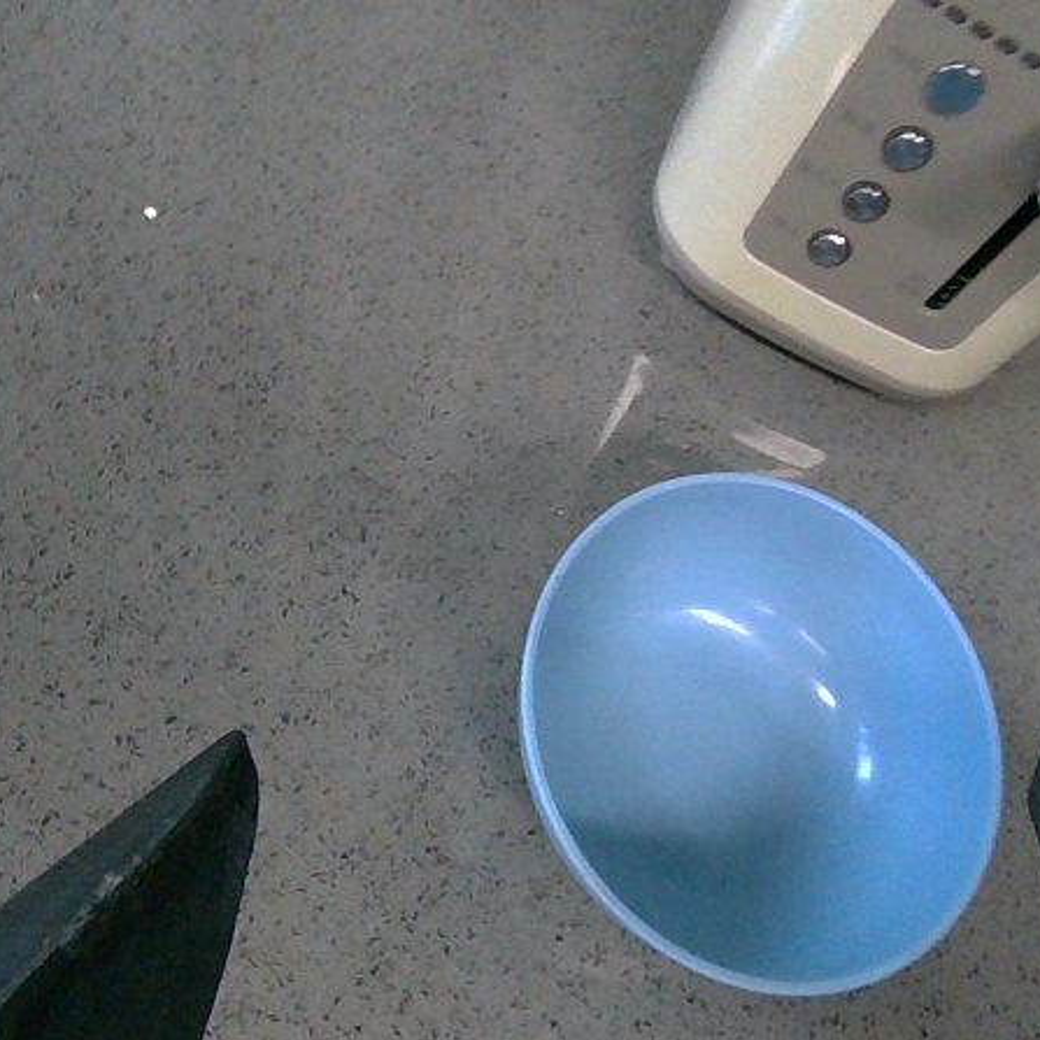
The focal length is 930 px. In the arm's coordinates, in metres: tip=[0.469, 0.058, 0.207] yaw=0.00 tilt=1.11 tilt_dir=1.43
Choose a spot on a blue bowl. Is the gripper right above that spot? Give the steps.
Blue bowl: pixel (764, 761)
Going straight down, the gripper lands at: (394, 991)
Error right in the picture: about 0.108 m
Error up in the picture: about 0.071 m
Picture right, in the arm's axes = (cos(yaw), sin(yaw)) = (cos(0.00), sin(0.00)) = (1.000, 0.000)
Picture up, in the arm's axes = (-sin(yaw), cos(yaw)) = (0.000, 1.000)
Move = error right * picture right + error up * picture up = 0.108 * (1.000, 0.000) + 0.071 * (0.000, 1.000) = (0.108, 0.071) m
Target = tip + move = (0.469, 0.058) + (0.108, 0.071) = (0.577, 0.129) m
Length of the move = sqrt(0.108^2 + 0.071^2) = 0.129 m
Lined up (within 0.02 m)? 0.129 >= 0.02, so no
